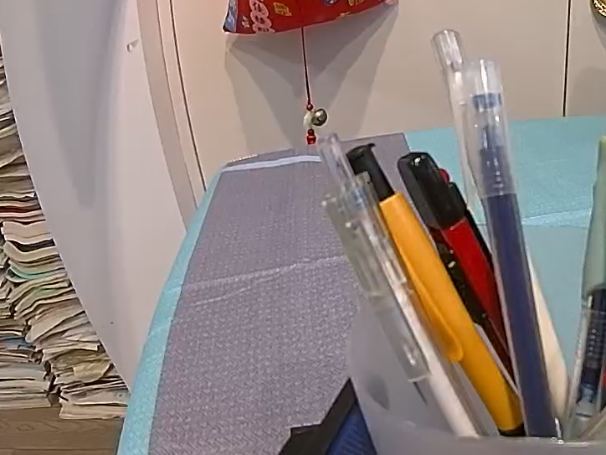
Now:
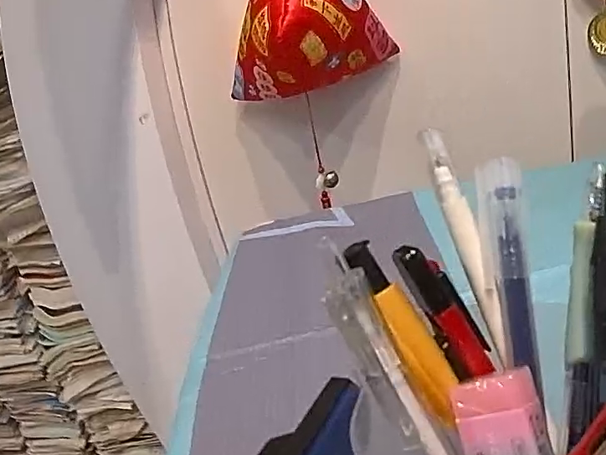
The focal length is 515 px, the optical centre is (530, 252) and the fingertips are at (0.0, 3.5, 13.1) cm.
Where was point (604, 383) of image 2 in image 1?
out of view
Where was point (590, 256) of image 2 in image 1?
out of view
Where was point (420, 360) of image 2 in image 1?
[424, 281]
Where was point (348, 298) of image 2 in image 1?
[352, 204]
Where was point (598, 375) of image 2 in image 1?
out of view
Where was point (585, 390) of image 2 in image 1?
[605, 319]
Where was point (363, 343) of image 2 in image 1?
[367, 255]
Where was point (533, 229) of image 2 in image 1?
[524, 174]
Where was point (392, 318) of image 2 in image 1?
[397, 231]
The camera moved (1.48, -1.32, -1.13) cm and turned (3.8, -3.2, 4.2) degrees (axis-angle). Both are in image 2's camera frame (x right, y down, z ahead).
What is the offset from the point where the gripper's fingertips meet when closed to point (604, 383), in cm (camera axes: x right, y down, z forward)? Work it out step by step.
Match in image 1: out of view, so can't triangulate
Depth ≈ 11.6 cm
Right of the camera = (x - centre x) * depth / focal length = (604 - 530) * 11.6 / 515 = 1.7 cm
Down from the camera = (y - centre y) * depth / focal length = (383 - 252) * 11.6 / 515 = 3.0 cm
From the fingertips = (right, down, depth) - fingertips = (1.7, 3.0, 11.6) - (0.0, 3.5, 13.1) = (1.7, -0.5, -1.5) cm
Is that point where the fingertips would close? yes
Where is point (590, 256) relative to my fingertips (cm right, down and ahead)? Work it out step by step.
Match in image 1: out of view, so can't triangulate
Depth ≈ 11.9 cm
Right of the camera = (x - centre x) * depth / focal length = (590 - 530) * 11.9 / 515 = 1.4 cm
Down from the camera = (y - centre y) * depth / focal length = (256 - 252) * 11.9 / 515 = 0.1 cm
From the fingertips = (right, down, depth) - fingertips = (1.4, 0.1, 11.9) - (0.0, 3.5, 13.1) = (1.4, -3.4, -1.2) cm
Is that point where the fingertips would close? no
